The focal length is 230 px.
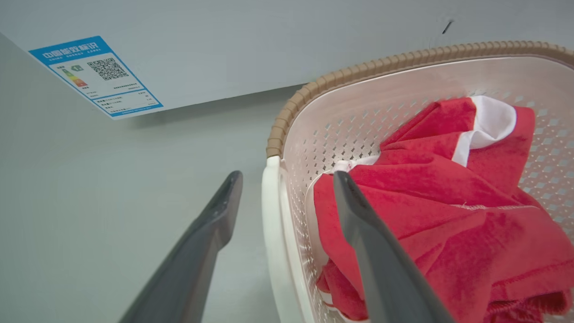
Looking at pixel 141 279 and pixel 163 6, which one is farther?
pixel 141 279

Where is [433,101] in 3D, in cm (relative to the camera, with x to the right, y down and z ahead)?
(12.9, -5.2, 19.7)

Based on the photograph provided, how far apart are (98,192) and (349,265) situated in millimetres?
327

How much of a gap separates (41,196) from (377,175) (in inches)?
16.83

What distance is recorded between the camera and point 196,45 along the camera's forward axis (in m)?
0.183

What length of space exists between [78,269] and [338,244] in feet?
1.032

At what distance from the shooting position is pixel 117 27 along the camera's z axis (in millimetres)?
157

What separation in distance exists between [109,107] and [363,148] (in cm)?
26.3

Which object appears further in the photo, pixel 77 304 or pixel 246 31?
pixel 77 304

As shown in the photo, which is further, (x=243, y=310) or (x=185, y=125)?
(x=185, y=125)

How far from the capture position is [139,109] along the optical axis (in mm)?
244

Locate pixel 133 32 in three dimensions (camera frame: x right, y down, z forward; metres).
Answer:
(-0.111, -0.094, 0.163)

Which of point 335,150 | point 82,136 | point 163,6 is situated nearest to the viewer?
point 163,6

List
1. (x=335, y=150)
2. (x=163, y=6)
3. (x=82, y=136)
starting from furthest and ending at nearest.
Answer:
(x=82, y=136), (x=335, y=150), (x=163, y=6)

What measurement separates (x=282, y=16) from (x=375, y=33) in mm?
88

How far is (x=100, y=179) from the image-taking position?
0.299 meters

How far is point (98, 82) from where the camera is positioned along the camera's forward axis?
198 mm

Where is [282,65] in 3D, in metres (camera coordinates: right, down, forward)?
(-0.004, -0.092, 0.221)

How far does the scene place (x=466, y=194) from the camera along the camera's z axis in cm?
16.8

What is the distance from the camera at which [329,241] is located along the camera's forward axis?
167 millimetres

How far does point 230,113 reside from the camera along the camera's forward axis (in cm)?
33.0

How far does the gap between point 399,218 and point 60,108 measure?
48.4 cm

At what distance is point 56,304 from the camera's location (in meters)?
0.242
